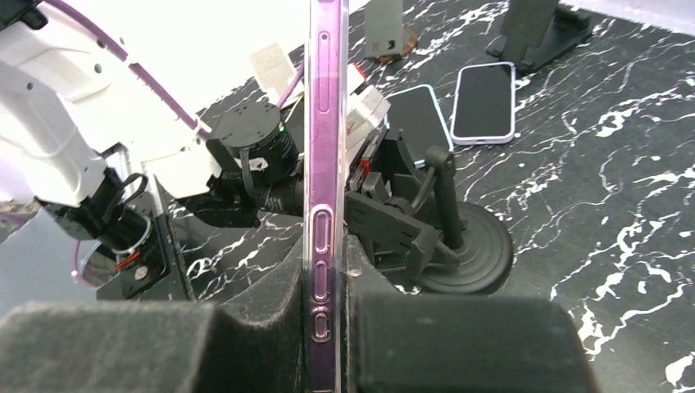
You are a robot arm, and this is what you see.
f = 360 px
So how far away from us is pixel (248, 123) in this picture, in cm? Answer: Roughly 29.9 centimetres
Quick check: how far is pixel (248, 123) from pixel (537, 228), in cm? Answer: Roughly 29.9 centimetres
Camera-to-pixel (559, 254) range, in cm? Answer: Roughly 33.9 centimetres
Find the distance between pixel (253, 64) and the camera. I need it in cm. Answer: Roughly 58.6 centimetres
